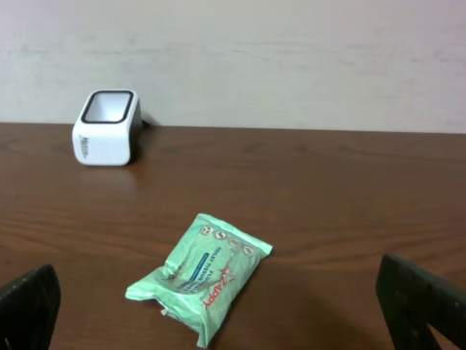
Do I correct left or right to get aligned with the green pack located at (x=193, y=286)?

Easy: left.

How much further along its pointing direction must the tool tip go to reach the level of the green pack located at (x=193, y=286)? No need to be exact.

Roughly 12 cm.

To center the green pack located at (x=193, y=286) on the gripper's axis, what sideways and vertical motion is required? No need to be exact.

Move 2 cm left and 12 cm down.

